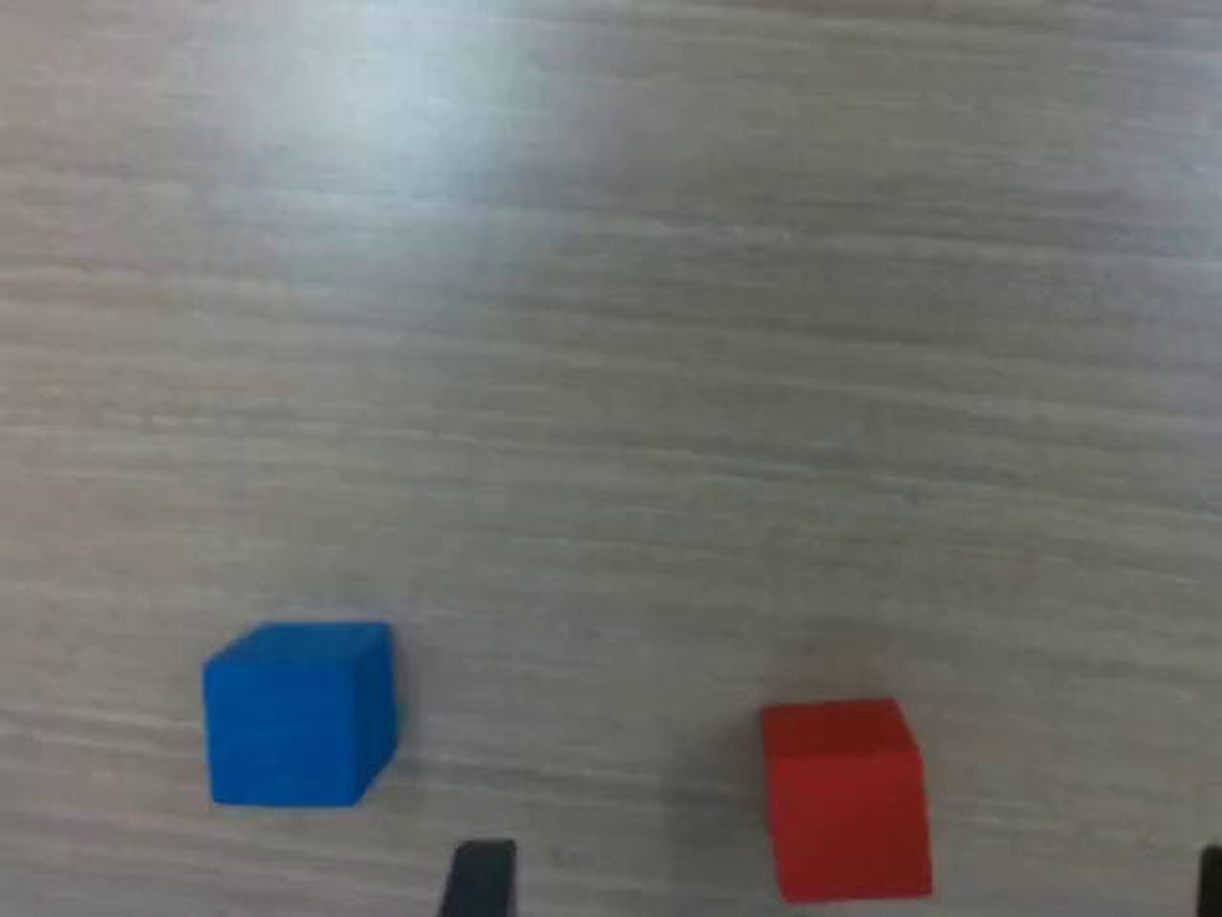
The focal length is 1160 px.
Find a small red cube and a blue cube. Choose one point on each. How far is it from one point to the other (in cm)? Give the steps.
Small red cube: at (846, 772), depth ~ 19.1 cm
Blue cube: at (298, 696), depth ~ 19.6 cm
Gap across the image ~ 9.1 cm
Depth gap = 19.6 - 19.1 = 0.5 cm
Distance = sqrt(gap across the image**2 + depth gap**2) = sqrt(9.1**2 + 0.5**2) = 9.1 cm
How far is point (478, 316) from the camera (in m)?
0.21
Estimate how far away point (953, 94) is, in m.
0.20
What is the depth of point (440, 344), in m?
0.21
